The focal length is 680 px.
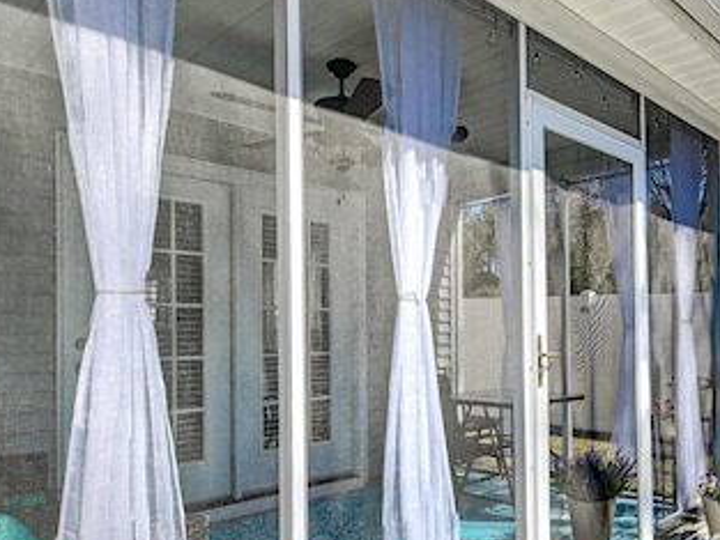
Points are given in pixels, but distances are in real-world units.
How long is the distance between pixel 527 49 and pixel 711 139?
222 cm

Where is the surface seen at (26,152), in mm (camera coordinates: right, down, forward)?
(-791, -277, 1888)

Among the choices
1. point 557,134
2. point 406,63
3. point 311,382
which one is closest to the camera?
point 311,382

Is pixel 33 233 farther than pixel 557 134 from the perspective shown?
No

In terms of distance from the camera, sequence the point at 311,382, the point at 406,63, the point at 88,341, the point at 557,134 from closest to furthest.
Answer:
1. the point at 88,341
2. the point at 311,382
3. the point at 406,63
4. the point at 557,134

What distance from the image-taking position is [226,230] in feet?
7.07

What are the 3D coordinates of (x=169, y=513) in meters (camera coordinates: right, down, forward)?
(-0.45, 0.59, 1.71)

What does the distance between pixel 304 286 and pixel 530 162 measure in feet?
4.05

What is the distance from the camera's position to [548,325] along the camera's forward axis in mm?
2808

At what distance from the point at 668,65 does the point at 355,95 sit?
1929mm

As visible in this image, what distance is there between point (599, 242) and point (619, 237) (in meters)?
0.21

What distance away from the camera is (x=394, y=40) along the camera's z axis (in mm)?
2425

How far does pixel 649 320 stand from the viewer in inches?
136

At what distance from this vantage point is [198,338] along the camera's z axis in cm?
221

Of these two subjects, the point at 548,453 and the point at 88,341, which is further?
the point at 548,453

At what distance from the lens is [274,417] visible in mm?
2001

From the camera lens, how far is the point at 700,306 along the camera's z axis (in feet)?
13.3

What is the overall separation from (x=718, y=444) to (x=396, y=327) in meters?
3.05

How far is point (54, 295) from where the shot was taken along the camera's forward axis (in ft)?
6.12

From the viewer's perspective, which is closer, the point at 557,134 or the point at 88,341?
the point at 88,341

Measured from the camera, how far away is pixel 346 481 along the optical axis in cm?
225

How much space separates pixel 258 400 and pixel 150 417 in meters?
0.42

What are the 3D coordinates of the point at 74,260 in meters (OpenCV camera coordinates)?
(-0.66, -0.01, 1.79)
